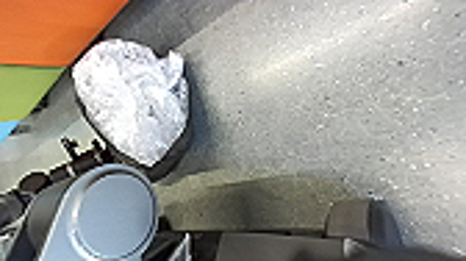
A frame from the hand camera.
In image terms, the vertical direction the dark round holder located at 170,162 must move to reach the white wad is up.
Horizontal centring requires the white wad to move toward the right.
